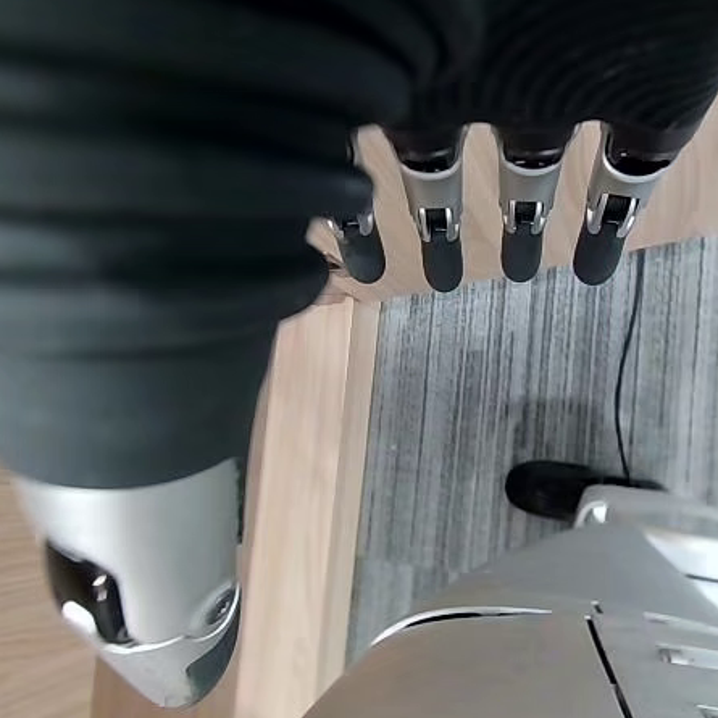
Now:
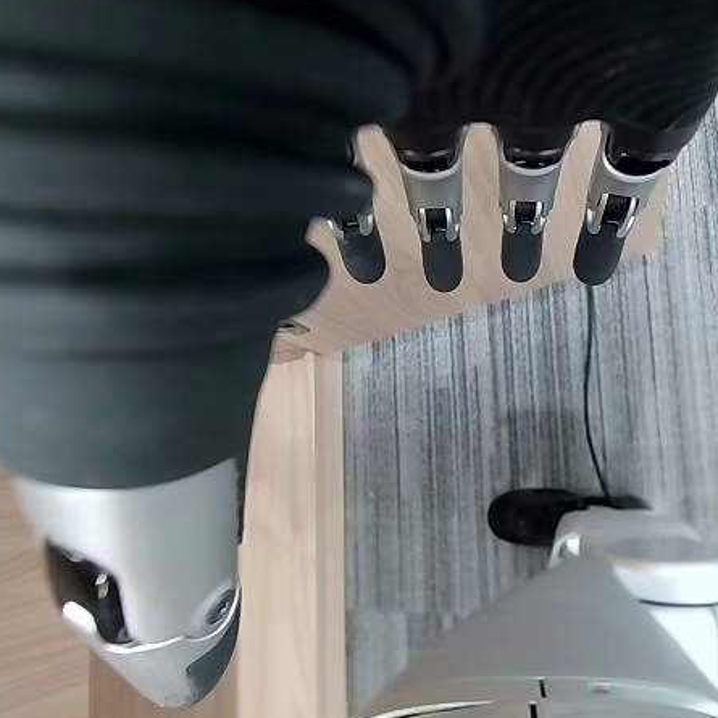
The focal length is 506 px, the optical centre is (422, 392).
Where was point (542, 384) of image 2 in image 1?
[578, 359]
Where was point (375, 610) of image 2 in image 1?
[384, 559]
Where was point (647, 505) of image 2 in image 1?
[670, 491]
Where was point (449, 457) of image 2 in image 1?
[474, 420]
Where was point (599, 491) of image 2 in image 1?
[620, 472]
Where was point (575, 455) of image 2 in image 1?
[601, 434]
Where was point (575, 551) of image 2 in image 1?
[601, 518]
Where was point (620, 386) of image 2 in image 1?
[657, 370]
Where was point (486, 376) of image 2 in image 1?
[521, 344]
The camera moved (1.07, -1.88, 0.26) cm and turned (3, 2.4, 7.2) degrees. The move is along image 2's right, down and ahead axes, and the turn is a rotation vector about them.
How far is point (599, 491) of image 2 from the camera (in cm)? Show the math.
In image 1: (620, 472)
Lens distortion: small
Without the rotation = (620, 472) rotated by (-3, -2.4, -7.2) degrees = (608, 474)
Parallax in y = 474 - 491 = -17 px
Pixels from centre = 474 - 392 = 82 px
Depth = (focal length · move down - pixels from centre · move ahead) / parallax = (506 · (-1.88) - 82 · 0.26) / (-17) = (-951.28 - 21.32) / (-17) = -972.6 / (-17) = 57.2 cm
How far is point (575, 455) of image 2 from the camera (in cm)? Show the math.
In image 1: (601, 434)
Lens distortion: small
Without the rotation = (601, 434) rotated by (-3, -2.4, -7.2) degrees = (584, 439)
Parallax in y = 439 - 455 = -16 px
Pixels from centre = 439 - 392 = 47 px
Depth = (focal length · move down - pixels from centre · move ahead) / parallax = (506 · (-1.88) - 47 · 0.26) / (-16) = (-951.28 - 12.22) / (-16) = -963.5 / (-16) = 60.2 cm
